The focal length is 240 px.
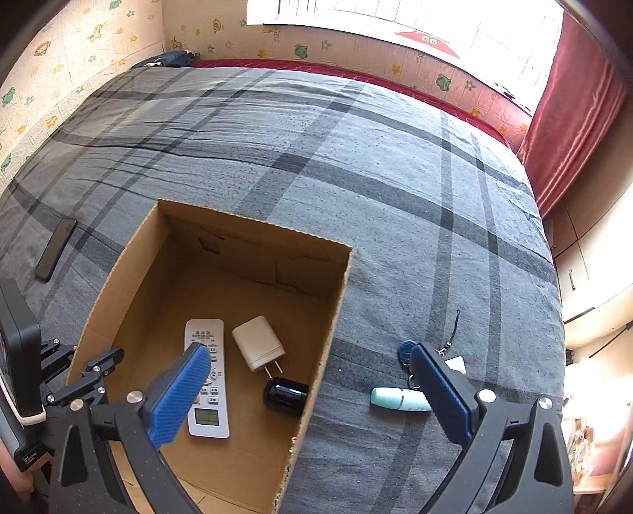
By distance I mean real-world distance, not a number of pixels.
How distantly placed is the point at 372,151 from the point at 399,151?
0.234ft

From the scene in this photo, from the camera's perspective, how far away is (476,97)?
72.1 cm

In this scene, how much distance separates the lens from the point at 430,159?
1.585 ft

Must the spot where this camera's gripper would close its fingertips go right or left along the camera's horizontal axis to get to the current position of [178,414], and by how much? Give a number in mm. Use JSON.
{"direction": "left", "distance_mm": 54}

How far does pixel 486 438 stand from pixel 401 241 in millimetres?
344

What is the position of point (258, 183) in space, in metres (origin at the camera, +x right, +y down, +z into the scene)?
(-0.093, -0.157, 0.392)

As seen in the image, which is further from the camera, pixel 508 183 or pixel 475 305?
pixel 508 183

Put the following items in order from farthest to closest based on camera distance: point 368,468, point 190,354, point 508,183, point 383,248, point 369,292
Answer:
point 508,183 → point 383,248 → point 369,292 → point 368,468 → point 190,354

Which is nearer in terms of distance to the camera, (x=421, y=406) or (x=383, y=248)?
(x=421, y=406)

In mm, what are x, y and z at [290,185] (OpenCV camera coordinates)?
(-38, -152, 394)

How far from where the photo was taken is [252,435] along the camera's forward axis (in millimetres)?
220

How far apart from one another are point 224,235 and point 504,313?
1.429 ft

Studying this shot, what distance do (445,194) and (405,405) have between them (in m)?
0.41

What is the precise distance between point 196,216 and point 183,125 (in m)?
0.48

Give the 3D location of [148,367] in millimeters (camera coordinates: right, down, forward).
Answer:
(-205, 116, 238)

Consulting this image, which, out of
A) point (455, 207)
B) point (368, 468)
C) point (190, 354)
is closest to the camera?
point (190, 354)

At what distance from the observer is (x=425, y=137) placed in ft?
1.72

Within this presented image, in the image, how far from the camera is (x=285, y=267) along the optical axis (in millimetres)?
262

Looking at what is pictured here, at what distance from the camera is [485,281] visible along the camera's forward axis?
341mm

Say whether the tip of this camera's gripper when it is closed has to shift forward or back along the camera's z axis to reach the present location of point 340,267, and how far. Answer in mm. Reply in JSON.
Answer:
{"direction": "forward", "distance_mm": 102}

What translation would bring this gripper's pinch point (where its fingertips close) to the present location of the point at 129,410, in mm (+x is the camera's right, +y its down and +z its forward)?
(-63, 9, -74)

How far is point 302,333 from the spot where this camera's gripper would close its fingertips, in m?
0.16

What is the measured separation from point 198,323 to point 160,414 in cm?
20.5

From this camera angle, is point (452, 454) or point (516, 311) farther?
point (516, 311)

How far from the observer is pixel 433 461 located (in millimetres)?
210

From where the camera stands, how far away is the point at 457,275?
342 millimetres

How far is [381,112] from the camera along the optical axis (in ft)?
1.83
